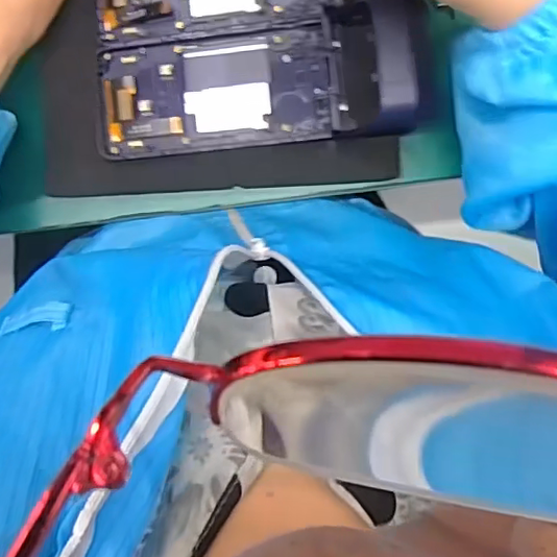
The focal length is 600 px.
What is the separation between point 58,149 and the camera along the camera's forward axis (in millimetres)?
395

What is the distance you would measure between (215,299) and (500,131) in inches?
7.30

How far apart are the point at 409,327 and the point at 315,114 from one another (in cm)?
17.7

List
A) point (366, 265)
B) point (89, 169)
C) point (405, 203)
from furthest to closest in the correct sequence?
point (405, 203) > point (89, 169) > point (366, 265)

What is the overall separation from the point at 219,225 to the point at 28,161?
0.486 feet

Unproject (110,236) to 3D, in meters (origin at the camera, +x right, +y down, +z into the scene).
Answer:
(-0.126, -0.033, 0.439)

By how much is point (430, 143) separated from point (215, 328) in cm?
21.5

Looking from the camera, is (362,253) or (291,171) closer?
(362,253)

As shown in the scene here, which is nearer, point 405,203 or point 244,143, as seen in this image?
point 244,143

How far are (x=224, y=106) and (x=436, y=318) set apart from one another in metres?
0.203

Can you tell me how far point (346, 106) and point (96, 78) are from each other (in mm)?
173

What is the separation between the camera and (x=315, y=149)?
0.408 m

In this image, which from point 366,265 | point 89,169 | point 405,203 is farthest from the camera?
point 405,203

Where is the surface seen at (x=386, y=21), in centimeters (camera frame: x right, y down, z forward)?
(6.5, -15.4, 34.8)

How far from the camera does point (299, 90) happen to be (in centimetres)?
39.6

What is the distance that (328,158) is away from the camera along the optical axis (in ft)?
1.352

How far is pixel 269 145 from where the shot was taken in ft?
1.310

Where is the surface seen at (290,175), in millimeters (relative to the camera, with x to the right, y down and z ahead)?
(8, -72, 413)

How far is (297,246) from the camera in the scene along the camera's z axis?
0.357 meters

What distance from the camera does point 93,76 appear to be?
1.289 feet

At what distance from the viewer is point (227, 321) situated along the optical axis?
29.7cm

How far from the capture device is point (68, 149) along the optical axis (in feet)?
1.293

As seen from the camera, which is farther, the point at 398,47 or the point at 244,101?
the point at 244,101
